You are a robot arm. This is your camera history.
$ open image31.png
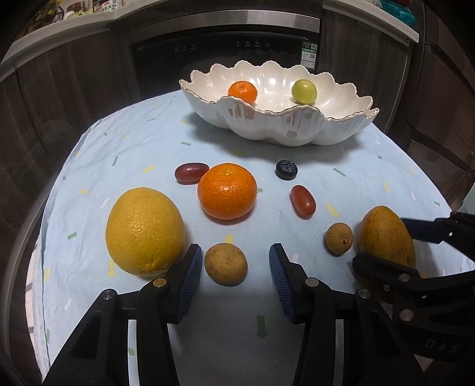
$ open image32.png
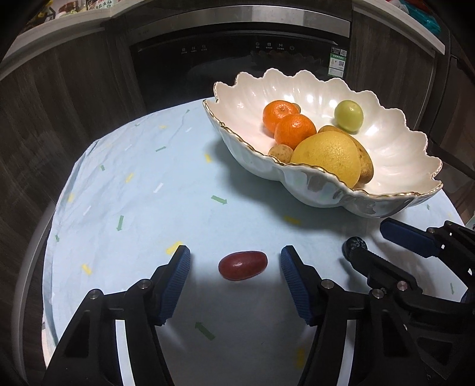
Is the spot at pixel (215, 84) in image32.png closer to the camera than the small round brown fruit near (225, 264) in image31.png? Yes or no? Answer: no
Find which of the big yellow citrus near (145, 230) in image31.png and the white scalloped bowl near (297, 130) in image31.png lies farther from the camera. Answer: the white scalloped bowl
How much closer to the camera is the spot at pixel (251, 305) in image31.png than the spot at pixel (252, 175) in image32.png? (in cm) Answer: 8.2 cm
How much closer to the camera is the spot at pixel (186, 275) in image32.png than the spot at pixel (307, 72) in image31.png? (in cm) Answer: 16.8 cm
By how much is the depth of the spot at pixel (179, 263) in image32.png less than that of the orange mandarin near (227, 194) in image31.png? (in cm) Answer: 2.6 cm
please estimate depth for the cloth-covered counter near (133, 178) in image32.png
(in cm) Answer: 18.5 cm
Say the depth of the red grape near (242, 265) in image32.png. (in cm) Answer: 11.4 cm
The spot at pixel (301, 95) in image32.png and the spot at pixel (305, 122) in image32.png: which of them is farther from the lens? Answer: the spot at pixel (301, 95) in image32.png
